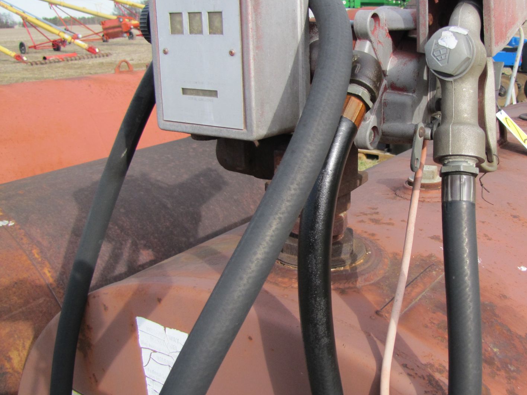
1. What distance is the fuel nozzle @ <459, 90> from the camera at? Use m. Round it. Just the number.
0.77
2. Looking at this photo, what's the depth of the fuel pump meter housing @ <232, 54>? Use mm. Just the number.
780
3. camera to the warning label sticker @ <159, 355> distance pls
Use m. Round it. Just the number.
0.98
